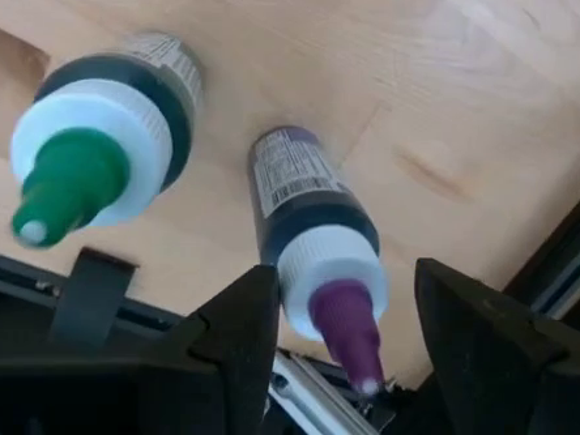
Is the purple-tipped bottle @ column 306, row 213 at a distance of more than 3 centimetres from the gripper's fingertips, in a straight line? Return JSON. -> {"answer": false}
Horizontally in the photo, is the path from the green-tipped bottle @ column 97, row 135 to the white cap @ column 332, row 272 to the right or to the left? Return JSON. -> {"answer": "right"}
Using the white cap @ column 332, row 272 as the anchor, which vertical direction in the image is the green-tipped bottle @ column 97, row 135? Answer up or down. Return JSON. -> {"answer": "up"}
